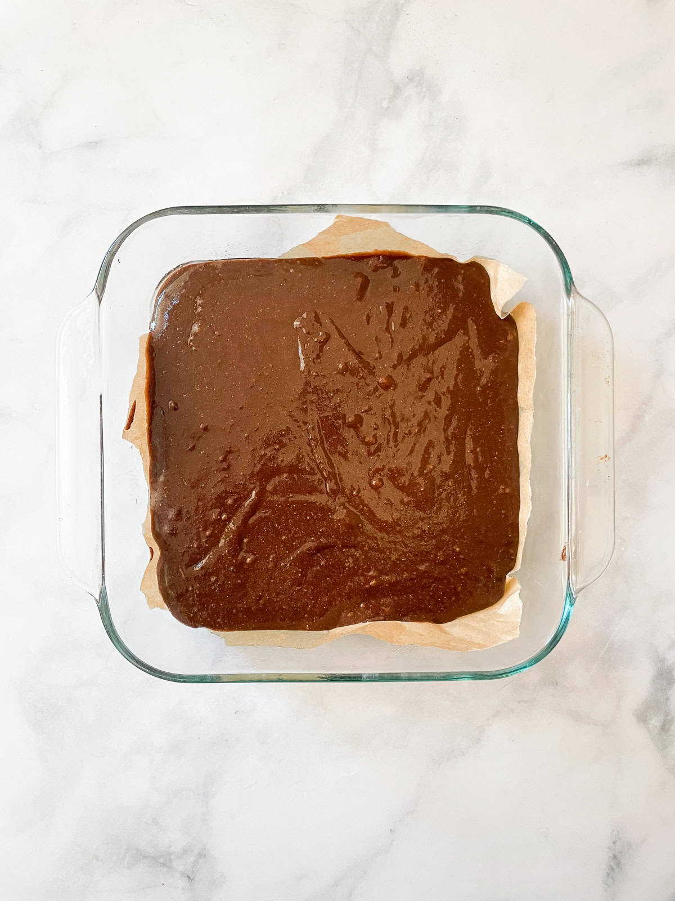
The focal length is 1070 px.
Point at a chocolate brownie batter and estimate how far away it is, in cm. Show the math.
Location: (331, 441)
Opposite edges: (265, 627), (398, 254)
Apparent span = √((398 − 265)² + (627 − 254)²) = 396 px
Actual span ≈ 19.3 cm
Depth = focal length × actual span / apparent span = 1070 × 19.3 / 396 = 52.1 cm
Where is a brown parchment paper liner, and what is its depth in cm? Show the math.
Location: (392, 633)
Opposite edges: (364, 633), (410, 241)
Apparent span = √((410 − 364)² + (633 − 241)²) = 395 px
Actual span ≈ 19.5 cm
Depth = focal length × actual span / apparent span = 1070 × 19.5 / 395 = 52.8 cm
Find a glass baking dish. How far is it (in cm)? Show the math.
Location: (124, 489)
Opposite edges: (57, 444), (610, 444)
Apparent span = 610 − 57 = 553 px
Actual span ≈ 27.6 cm
Depth = focal length × actual span / apparent span = 1070 × 27.6 / 553 = 53.4 cm
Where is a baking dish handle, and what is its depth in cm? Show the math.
Location: (80, 447)
Opposite edges: (80, 304), (85, 590)
Apparent span = √((85 − 80)² + (590 − 304)²) = 286 px
Actual span ≈ 14.5 cm
Depth = focal length × actual span / apparent span = 1070 × 14.5 / 286 = 54.2 cm
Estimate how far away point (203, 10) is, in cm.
56.6
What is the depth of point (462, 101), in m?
0.566
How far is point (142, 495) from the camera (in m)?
0.538
